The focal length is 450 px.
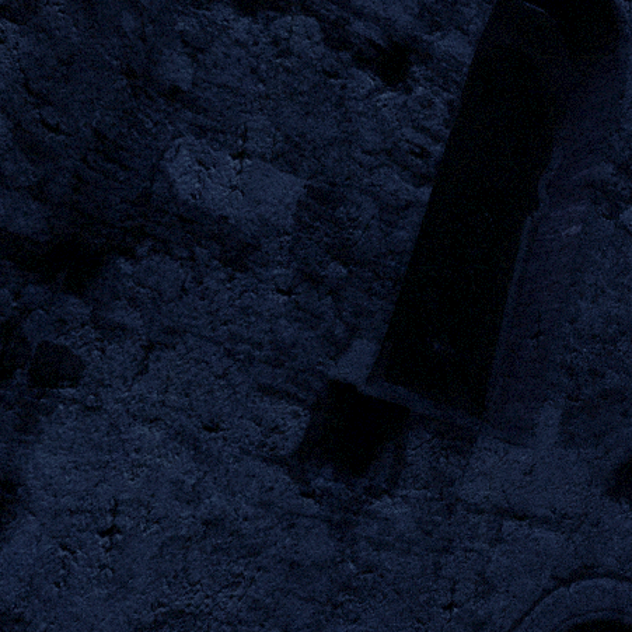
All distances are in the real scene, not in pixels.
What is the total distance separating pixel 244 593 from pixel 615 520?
7.23 feet

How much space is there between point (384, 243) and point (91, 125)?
1414 millimetres

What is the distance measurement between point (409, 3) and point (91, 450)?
264 cm

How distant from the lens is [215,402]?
6.61ft

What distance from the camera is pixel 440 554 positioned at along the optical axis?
236 cm

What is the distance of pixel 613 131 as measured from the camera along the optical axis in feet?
9.11

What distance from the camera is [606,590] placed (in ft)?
8.85

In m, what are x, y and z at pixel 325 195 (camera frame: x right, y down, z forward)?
(0.04, -0.58, 2.21)

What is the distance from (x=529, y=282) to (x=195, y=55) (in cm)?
229

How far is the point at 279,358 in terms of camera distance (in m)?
2.12

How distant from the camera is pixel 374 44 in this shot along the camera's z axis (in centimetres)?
231

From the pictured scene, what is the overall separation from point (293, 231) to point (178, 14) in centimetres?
108

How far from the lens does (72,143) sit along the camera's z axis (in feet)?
5.70

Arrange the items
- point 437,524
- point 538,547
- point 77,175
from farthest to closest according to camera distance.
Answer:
1. point 538,547
2. point 437,524
3. point 77,175

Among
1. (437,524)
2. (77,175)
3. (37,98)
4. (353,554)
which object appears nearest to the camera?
(37,98)

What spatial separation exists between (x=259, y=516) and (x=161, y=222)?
1.43m

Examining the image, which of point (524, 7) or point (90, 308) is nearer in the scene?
point (90, 308)

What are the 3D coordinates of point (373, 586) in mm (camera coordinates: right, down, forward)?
(281, 1371, 2238)

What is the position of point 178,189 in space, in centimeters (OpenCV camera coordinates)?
(-62, -56, 199)

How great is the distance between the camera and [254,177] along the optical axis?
210cm

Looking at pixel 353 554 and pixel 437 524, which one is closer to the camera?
pixel 353 554

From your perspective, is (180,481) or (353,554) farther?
(353,554)

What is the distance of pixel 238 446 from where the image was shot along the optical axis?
2.04 metres
